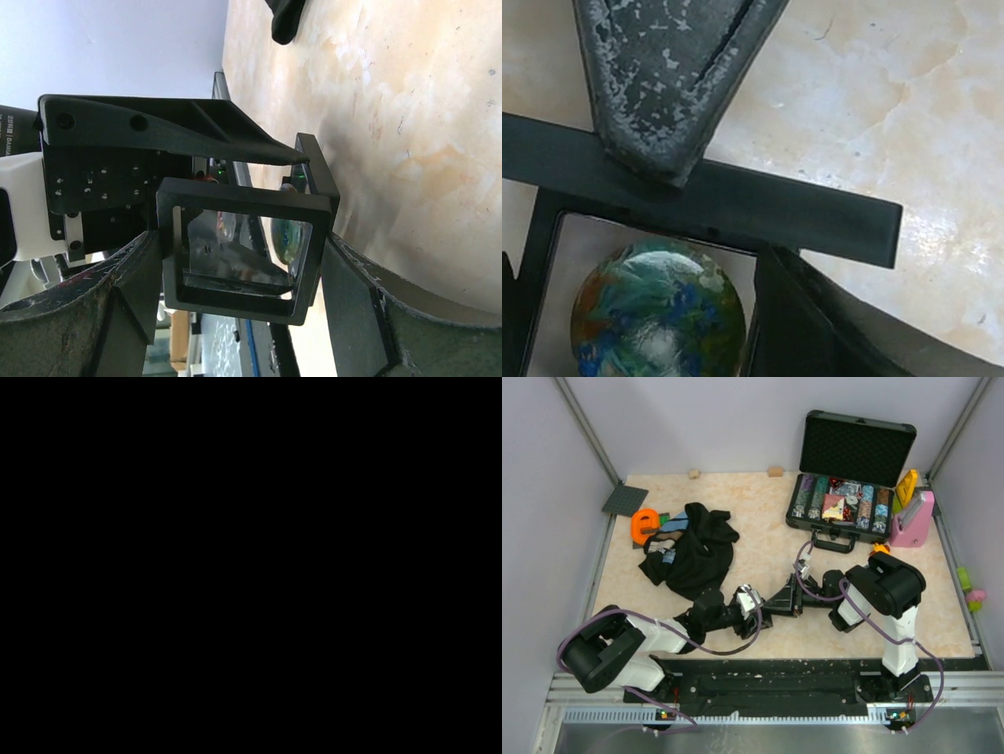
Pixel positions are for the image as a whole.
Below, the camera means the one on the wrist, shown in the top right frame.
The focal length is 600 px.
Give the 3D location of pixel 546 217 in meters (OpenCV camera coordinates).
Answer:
(-0.054, 0.008, 0.148)

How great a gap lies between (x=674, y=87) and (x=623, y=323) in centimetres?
6.5

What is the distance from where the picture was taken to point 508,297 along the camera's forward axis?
125mm

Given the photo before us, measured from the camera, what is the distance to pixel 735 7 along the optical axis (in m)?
0.087

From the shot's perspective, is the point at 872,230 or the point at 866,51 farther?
the point at 866,51

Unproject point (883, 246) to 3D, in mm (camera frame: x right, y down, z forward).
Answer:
(19, 9, 95)

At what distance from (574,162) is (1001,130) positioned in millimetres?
156

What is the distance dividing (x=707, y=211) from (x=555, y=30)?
12.7cm

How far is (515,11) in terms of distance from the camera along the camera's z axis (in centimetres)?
19.1

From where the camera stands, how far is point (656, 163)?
83mm

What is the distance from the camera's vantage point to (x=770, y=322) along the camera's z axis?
5.61 inches

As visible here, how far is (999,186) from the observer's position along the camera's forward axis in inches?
7.76

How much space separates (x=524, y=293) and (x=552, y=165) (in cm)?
6.6

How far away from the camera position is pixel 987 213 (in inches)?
7.65

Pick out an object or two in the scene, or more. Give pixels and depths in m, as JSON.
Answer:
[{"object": "lid", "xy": [795, 217], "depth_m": 0.094}, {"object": "brooch", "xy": [660, 332], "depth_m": 0.129}]

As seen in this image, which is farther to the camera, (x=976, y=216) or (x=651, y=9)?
(x=976, y=216)

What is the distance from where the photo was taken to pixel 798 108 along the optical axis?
0.640ft

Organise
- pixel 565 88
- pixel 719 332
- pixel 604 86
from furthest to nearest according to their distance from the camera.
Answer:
pixel 565 88 > pixel 719 332 > pixel 604 86
